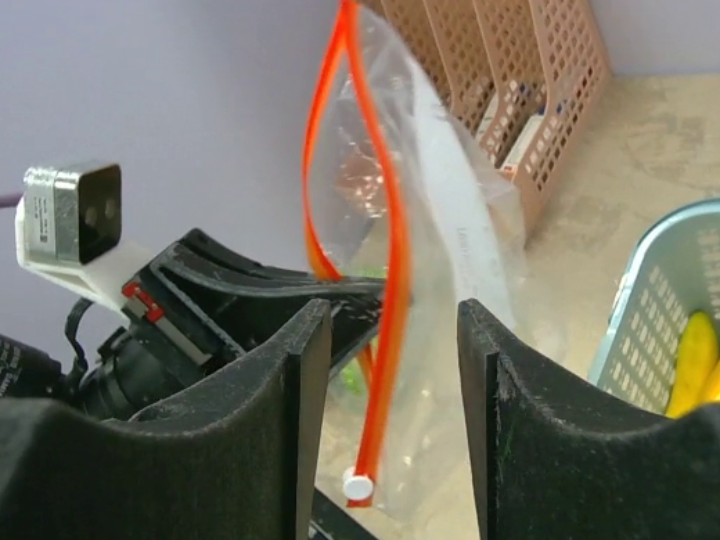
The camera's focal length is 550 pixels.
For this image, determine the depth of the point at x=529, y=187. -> About 68.5 cm
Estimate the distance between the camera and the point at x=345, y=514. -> About 66.2 cm
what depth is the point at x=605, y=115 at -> About 73.6 cm
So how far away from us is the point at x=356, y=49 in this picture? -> About 22.9 cm
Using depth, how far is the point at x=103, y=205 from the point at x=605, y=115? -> About 69.5 cm
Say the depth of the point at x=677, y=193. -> About 61.1 cm
